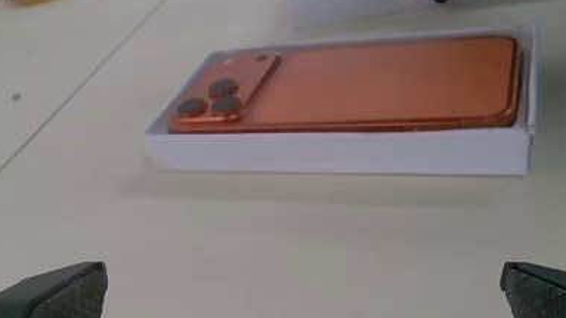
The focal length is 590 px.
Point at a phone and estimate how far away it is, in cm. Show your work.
Location: (410, 71)
Edge pixels: (178, 96), (518, 80)
Size in pixels = sqrt((518 - 178)^2 + (96 - 80)^2) = 340 px
Physical size: about 16.2 cm
Distance from the camera = focal length * physical size / size in pixels = 590 * 16.2 / 340 = 28.1 cm
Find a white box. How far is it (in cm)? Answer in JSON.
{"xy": [495, 153], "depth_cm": 21.6}
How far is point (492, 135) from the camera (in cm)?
21.2
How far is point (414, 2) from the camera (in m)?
0.358
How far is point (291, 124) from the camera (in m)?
0.251
